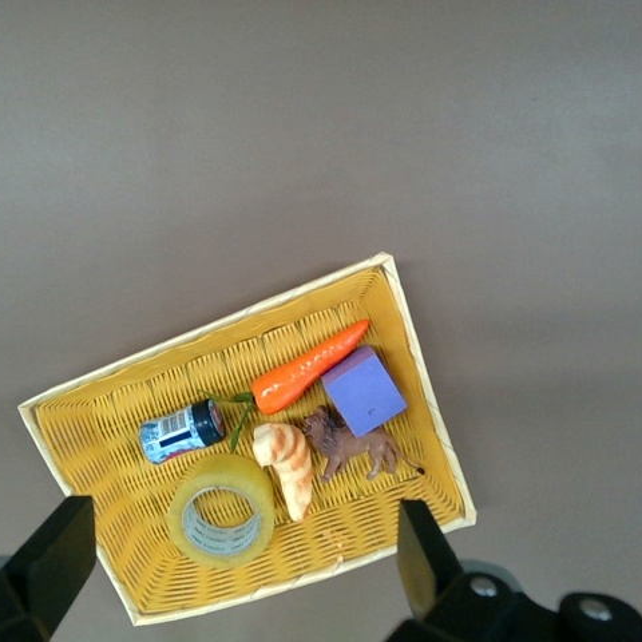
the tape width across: 109 millimetres
